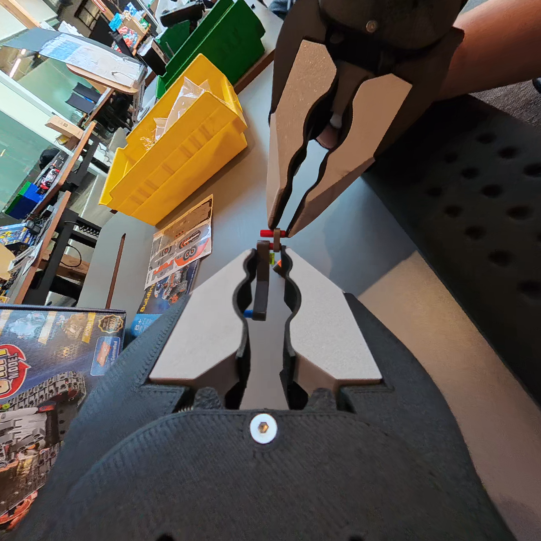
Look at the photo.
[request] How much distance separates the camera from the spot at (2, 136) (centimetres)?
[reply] Looks like 400.0 cm.
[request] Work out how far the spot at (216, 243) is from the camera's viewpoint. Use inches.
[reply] Roughly 13.3 in from the viewpoint.
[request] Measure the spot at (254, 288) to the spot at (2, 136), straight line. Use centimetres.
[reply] Around 647.7 cm.
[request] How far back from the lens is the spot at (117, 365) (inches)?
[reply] It's roughly 2.7 in from the lens.
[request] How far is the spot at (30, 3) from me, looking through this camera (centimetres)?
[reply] About 453.2 cm from the camera.
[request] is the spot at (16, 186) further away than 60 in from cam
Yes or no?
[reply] yes
